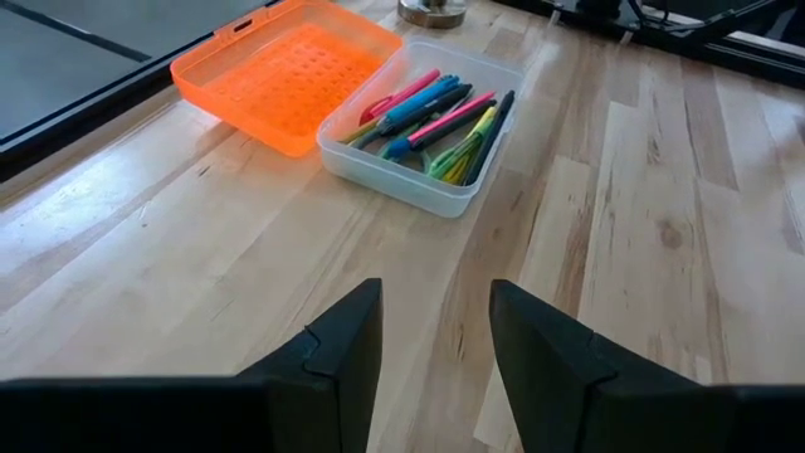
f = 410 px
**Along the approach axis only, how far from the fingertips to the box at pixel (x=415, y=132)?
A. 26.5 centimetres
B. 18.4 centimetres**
A

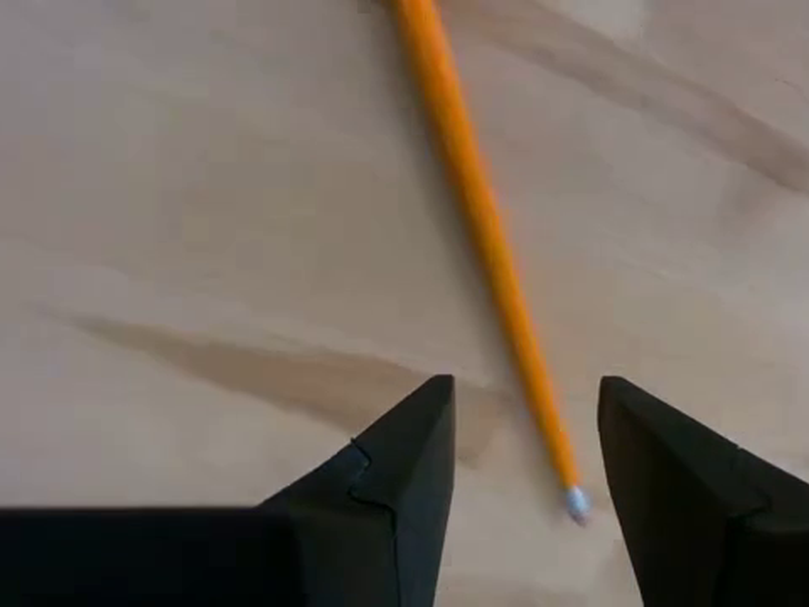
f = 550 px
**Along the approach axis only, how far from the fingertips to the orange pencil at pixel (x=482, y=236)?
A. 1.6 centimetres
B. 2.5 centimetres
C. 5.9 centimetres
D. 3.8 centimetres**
D

